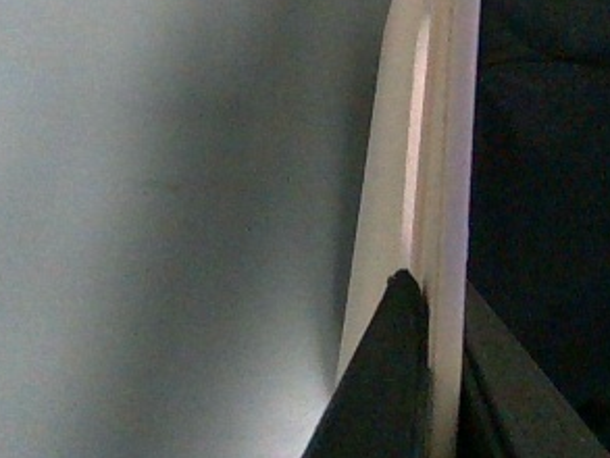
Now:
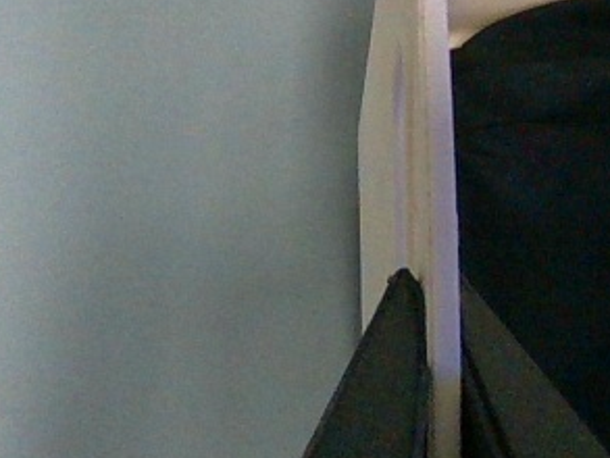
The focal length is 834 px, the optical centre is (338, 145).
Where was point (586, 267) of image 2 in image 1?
[585, 204]
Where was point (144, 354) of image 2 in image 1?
[112, 253]
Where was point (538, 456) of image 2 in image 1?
on the gripper
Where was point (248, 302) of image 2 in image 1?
[223, 204]
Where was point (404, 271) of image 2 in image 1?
on the gripper
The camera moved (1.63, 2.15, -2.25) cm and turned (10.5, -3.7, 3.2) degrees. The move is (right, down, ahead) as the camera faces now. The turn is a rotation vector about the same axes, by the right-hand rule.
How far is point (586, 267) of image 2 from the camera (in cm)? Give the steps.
Same point in image 1: (585, 204)
Lens distortion: small
Without the rotation = (585, 204) rotated by (-10.5, 3.7, -3.2) degrees = (661, 348)
Disparity in y = 348 − 267 = 81 px
Pixels from centre = 348 − 145 = 203 px
Depth = (focal length × move down − pixels from centre × move ahead) ÷ disparity = (834 × 2.15 − 203 × (-2.25)) ÷ 81 = (1793.1 − (-456.75)) ÷ 81 = 2249.85 ÷ 81 = 27.8 cm
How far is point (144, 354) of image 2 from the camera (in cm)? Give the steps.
Same point in image 1: (112, 253)
Lens distortion: small
Without the rotation = (112, 253) rotated by (-10.5, 3.7, -3.2) degrees = (171, 423)
Disparity in y = 423 − 354 = 69 px
Pixels from centre = 423 − 145 = 278 px
Depth = (focal length × move down − pixels from centre × move ahead) ÷ disparity = (834 × 2.15 − 278 × (-2.25)) ÷ 69 = (1793.1 − (-625.5)) ÷ 69 = 2418.6 ÷ 69 = 35.1 cm
